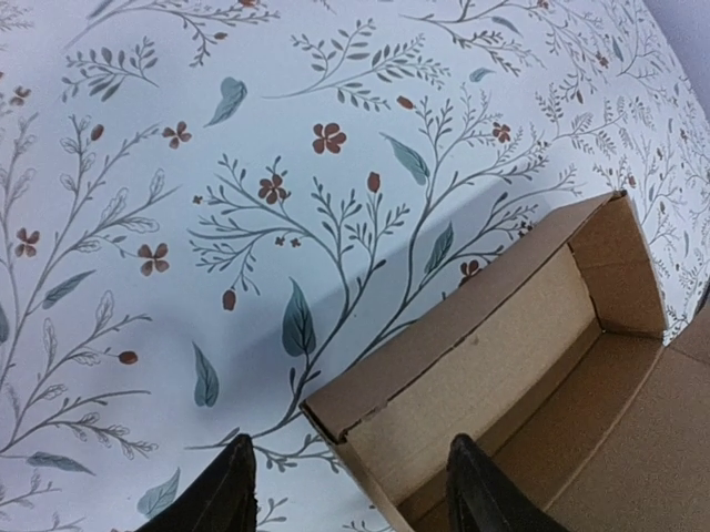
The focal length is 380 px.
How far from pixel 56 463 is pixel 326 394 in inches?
5.09

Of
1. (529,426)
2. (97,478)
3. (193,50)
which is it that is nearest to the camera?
(97,478)

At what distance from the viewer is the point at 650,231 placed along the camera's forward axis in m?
0.24

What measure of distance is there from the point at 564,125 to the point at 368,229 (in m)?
0.17

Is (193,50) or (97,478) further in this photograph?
(193,50)

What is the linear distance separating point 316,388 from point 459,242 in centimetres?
9.8

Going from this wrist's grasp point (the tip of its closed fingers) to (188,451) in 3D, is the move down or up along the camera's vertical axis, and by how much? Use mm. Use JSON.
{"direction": "down", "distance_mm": 27}

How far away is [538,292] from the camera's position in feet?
0.64

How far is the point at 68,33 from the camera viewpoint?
0.435ft

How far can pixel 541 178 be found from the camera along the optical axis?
0.21 m

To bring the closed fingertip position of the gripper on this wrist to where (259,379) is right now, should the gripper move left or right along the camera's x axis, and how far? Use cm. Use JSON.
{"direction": "left", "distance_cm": 3.8}

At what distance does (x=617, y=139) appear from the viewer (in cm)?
24.3

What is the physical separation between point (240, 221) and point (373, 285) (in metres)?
0.06

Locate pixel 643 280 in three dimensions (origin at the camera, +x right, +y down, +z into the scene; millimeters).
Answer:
(162, 11, 167)

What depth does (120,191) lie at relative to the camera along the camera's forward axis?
13.8 cm

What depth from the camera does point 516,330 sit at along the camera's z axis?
0.614 ft

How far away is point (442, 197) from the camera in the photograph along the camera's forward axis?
0.18 m

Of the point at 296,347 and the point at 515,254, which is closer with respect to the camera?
the point at 296,347

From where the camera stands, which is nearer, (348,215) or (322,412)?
(322,412)

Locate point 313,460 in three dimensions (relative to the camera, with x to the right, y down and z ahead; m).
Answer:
(-0.017, 0.088, 0.150)

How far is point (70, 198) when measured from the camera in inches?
5.13

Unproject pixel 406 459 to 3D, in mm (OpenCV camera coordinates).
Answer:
(26, 94, 161)

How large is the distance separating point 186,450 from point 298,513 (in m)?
0.06

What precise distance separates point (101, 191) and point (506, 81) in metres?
0.23

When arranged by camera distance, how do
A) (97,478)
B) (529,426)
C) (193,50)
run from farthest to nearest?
(529,426)
(193,50)
(97,478)

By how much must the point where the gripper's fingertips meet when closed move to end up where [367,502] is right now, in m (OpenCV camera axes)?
(0.007, 0.062, 0.062)

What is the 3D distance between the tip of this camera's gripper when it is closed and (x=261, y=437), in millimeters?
69
